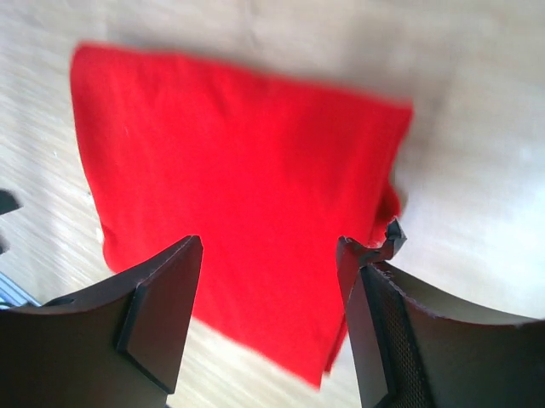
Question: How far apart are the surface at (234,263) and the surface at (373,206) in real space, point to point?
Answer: Approx. 10.7 cm

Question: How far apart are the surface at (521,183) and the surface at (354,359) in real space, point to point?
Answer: Approx. 12.0 cm

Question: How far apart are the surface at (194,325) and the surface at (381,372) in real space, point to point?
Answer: Approx. 28.4 cm

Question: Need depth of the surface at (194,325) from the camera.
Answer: Approx. 33.9 cm

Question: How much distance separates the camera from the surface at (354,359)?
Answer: Approx. 12.0 cm

